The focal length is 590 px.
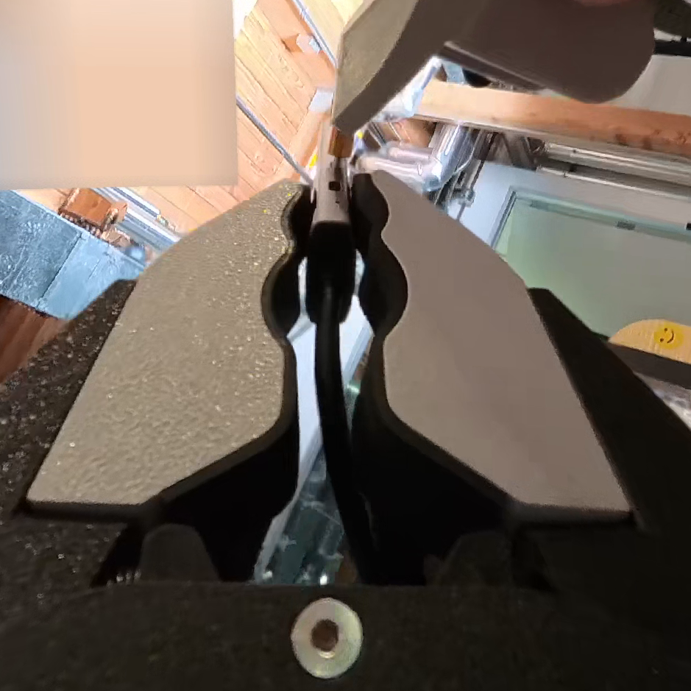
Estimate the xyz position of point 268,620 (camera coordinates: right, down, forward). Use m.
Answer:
(-0.007, 0.022, 0.056)

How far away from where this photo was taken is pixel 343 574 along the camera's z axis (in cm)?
492.8

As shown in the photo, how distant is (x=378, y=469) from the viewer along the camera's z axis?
2.99 inches

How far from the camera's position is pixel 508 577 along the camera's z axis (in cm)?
6.4

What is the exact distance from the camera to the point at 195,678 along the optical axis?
53 mm

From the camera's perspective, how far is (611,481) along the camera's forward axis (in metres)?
0.071

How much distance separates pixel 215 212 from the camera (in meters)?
3.408

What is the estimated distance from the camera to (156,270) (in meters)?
0.095

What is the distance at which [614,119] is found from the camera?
9.520 feet

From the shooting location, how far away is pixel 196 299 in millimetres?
91
